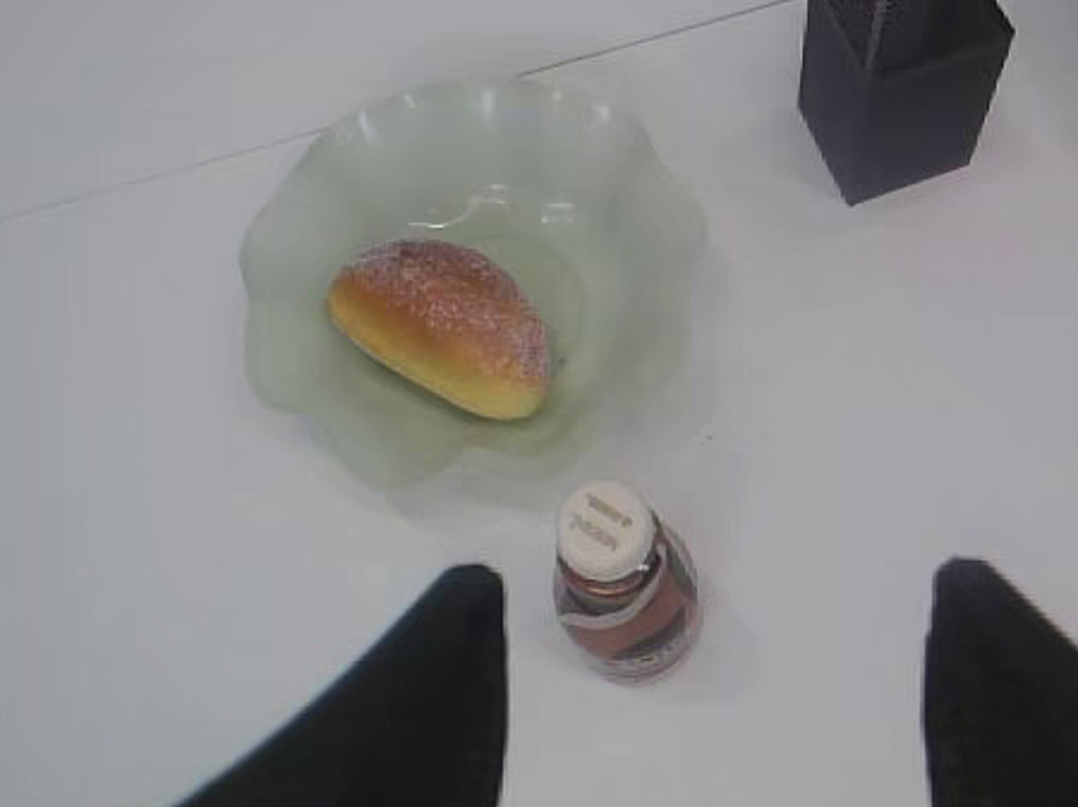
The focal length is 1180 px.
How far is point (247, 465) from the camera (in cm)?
57.3
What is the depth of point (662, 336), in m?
0.554
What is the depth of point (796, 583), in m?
0.540
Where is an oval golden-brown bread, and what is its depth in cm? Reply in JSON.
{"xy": [434, 310], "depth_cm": 53.1}
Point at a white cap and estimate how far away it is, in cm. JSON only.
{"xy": [604, 532], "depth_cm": 38.2}
